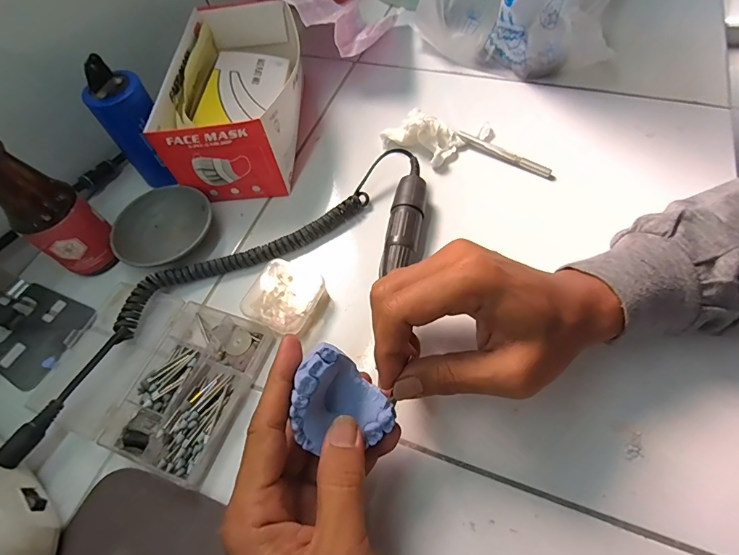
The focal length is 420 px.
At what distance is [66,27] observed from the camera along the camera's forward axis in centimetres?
51.9

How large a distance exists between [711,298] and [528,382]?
13.4 cm

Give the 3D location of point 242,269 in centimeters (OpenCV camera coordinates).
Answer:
(-11.1, -0.7, 36.6)

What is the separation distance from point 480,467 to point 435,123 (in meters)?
0.308

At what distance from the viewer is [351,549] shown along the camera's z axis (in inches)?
7.31

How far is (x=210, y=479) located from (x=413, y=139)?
0.340 m

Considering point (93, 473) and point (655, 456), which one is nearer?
point (655, 456)

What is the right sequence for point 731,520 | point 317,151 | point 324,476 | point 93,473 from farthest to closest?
1. point 317,151
2. point 93,473
3. point 731,520
4. point 324,476

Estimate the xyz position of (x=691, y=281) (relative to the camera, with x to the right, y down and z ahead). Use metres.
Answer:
(0.195, 0.002, 0.252)

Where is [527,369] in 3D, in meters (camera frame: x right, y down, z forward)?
(0.084, 0.049, 0.220)

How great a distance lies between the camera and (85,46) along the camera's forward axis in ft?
1.762

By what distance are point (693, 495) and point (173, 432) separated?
333 millimetres

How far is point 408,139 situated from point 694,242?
0.829 ft

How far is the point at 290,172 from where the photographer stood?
1.320 ft

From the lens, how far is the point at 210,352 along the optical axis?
32.4 centimetres

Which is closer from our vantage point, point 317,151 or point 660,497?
point 660,497

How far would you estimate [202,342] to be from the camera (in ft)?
1.101

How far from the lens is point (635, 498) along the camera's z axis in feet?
0.830

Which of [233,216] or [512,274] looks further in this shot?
[233,216]

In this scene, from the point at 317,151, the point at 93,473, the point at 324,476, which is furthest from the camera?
the point at 317,151

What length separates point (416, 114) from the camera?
1.361 ft

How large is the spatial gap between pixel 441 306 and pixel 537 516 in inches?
5.87

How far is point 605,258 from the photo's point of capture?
0.909ft
